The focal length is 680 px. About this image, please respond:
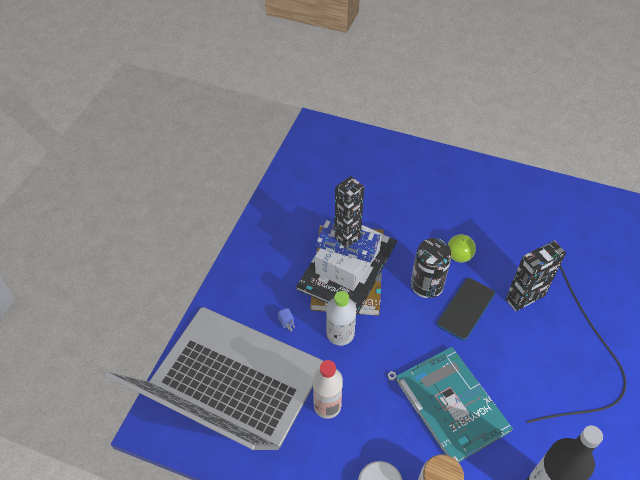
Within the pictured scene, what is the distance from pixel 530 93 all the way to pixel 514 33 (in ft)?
1.550

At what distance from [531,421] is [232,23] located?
289.4 centimetres

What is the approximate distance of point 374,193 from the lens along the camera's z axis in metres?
1.761

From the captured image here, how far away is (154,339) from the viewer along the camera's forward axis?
252.1 centimetres

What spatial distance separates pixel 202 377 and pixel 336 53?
8.016 ft

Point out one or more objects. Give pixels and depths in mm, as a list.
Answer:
- laptop [232,380]: 1437 mm
- box [535,275]: 1440 mm

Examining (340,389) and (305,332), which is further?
(305,332)

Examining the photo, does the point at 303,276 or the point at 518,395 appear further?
the point at 303,276

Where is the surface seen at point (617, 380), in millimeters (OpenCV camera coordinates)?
(632, 298, 1445)

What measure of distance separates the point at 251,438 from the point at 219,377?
220 millimetres

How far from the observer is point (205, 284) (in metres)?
1.596

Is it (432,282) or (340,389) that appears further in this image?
(432,282)

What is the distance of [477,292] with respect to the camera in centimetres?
156.9

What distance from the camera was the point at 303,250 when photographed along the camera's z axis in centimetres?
165.3

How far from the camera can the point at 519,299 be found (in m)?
1.511

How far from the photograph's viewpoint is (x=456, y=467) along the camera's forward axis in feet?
4.012

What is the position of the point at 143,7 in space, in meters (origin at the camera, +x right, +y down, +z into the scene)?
(-0.975, -1.284, 3.759)

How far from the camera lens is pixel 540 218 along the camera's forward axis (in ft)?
5.606
